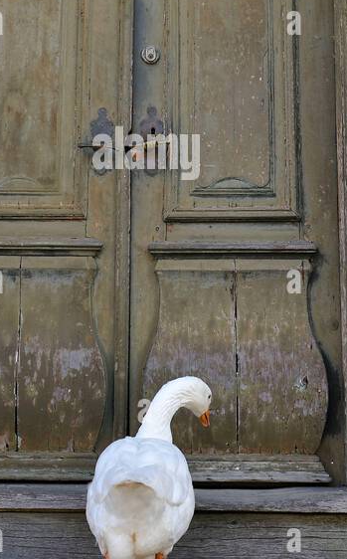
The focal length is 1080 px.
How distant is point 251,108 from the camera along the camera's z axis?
4178mm

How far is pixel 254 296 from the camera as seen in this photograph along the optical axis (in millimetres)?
4095

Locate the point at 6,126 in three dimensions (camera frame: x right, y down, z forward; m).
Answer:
(-0.65, -0.59, 4.16)

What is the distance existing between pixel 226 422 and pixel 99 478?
106cm

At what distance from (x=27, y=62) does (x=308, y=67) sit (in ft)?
3.61

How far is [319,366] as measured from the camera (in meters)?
4.05

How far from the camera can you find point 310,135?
416 cm

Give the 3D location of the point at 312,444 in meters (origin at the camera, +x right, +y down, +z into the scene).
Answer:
(0.51, 0.60, 4.05)

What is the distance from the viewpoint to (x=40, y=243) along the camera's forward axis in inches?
160

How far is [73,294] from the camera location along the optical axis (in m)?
4.07

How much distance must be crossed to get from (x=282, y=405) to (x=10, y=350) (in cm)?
103

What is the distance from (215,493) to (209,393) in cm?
50

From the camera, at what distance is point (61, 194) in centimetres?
413

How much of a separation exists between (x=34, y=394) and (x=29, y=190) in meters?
0.77

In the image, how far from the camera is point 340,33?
159 inches

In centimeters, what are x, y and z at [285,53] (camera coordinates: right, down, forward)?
(44, -88, 418)

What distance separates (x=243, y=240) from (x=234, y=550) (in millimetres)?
1131

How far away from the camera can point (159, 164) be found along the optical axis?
414 centimetres
